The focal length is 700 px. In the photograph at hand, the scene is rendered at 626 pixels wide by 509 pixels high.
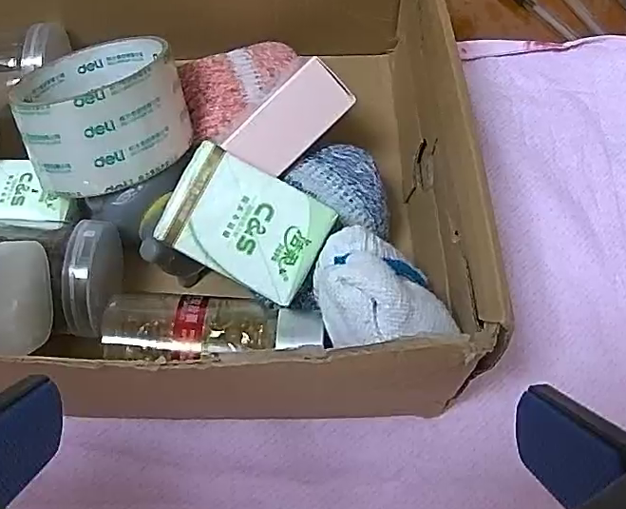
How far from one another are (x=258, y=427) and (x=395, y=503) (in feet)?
0.224

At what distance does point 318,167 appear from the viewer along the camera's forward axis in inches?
12.50

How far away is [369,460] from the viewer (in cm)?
29.9

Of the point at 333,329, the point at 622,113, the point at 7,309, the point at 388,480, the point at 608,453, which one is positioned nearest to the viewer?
the point at 608,453

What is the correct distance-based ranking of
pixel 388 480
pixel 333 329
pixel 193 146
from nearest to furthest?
pixel 333 329 → pixel 388 480 → pixel 193 146

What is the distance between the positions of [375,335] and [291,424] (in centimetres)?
8.3

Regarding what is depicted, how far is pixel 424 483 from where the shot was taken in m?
0.294

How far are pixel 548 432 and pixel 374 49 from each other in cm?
31.3

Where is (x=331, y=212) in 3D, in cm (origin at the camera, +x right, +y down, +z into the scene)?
(0.7, -1.7, 29.2)

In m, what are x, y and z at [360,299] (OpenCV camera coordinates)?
(0.016, 0.015, 0.245)

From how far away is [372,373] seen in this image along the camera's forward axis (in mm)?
233

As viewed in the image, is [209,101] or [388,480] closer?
[388,480]

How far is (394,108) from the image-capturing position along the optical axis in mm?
386

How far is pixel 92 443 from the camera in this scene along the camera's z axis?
299mm

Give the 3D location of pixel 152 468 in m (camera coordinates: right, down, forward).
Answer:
(-0.070, 0.094, 0.295)

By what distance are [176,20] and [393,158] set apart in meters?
0.140

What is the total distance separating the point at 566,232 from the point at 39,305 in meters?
0.255

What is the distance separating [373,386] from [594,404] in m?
0.127

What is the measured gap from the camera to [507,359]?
0.320m

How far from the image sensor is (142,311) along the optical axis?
11.15 inches

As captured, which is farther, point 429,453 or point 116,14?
point 116,14

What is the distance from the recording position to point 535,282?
1.109 feet

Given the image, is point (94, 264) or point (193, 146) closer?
point (94, 264)
